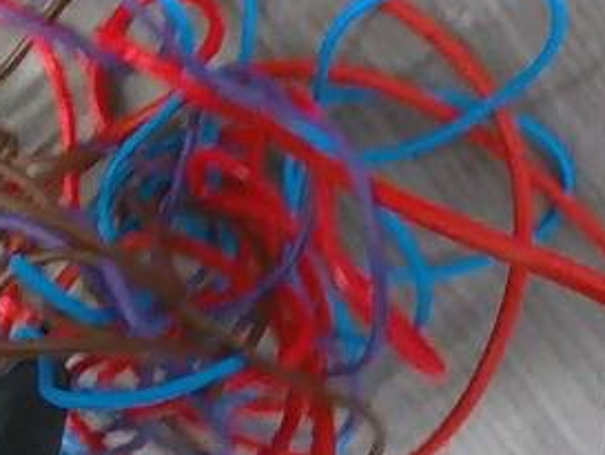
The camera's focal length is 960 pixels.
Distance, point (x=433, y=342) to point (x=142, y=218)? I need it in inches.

2.4 in.

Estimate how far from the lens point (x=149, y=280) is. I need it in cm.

14.7 cm.

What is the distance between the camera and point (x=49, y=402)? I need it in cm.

14.7 cm.

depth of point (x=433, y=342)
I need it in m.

0.186 m.

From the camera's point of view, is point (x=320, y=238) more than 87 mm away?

Yep.

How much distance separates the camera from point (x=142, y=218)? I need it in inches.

6.4 in.

